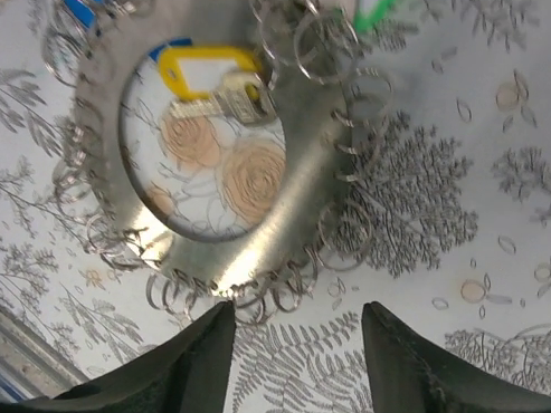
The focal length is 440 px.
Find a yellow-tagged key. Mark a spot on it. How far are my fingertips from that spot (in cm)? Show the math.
Where the fingertips would meet: pixel (299, 310), depth: about 14.9 cm
Yellow-tagged key: pixel (191, 71), depth: about 17.5 cm
Forward = object depth - fingertip depth = 17.5 - 14.9 = 2.6 cm
Right of the fingertips: about -4.3 cm
Down from the fingertips: about -9.3 cm
Distance = sqrt(forward^2 + right^2 + down^2) = sqrt(2.6^2 + (-4.3)^2 + (-9.3)^2) = 10.6 cm
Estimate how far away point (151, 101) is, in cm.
19.6
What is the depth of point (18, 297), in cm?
27.8
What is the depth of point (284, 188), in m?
0.182
